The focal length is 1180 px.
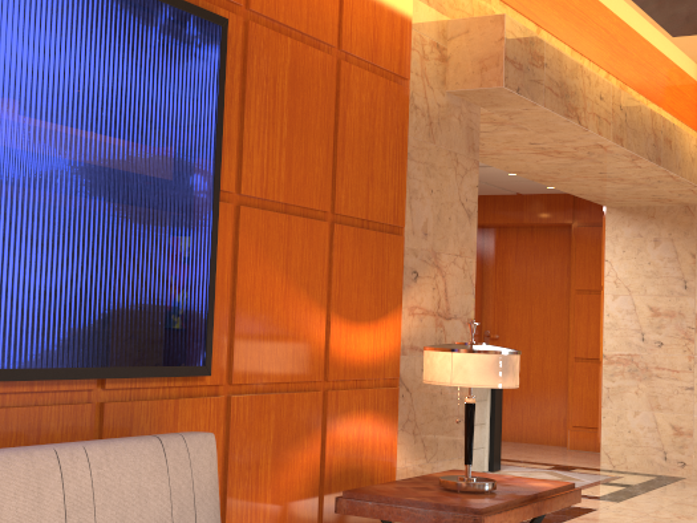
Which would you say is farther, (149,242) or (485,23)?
(485,23)

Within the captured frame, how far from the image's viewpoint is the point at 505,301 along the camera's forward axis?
1495 centimetres

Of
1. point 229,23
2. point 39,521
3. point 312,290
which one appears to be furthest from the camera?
point 312,290

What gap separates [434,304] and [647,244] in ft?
20.6

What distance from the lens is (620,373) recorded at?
12481mm

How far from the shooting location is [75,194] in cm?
399

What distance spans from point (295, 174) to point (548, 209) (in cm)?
941

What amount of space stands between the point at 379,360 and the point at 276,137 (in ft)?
4.74

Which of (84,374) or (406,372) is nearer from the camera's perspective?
(84,374)

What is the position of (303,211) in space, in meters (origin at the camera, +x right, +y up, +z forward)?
(-0.21, 0.23, 5.44)

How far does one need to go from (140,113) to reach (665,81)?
7.82m

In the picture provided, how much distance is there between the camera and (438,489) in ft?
18.4

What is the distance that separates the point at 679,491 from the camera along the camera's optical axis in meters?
10.7

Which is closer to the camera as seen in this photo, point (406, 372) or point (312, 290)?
point (312, 290)

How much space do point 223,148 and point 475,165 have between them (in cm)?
273

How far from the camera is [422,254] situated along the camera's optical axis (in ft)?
21.7

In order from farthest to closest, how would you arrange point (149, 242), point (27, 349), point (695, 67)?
point (695, 67) > point (149, 242) > point (27, 349)

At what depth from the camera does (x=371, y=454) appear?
599cm

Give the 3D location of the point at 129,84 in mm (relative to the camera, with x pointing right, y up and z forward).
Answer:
(-798, 645, 4232)

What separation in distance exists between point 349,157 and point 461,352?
1116 millimetres

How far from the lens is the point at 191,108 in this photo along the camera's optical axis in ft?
15.0

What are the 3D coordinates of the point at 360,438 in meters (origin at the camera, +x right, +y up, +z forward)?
(0.06, -0.88, 5.89)

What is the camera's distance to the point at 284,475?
528 cm
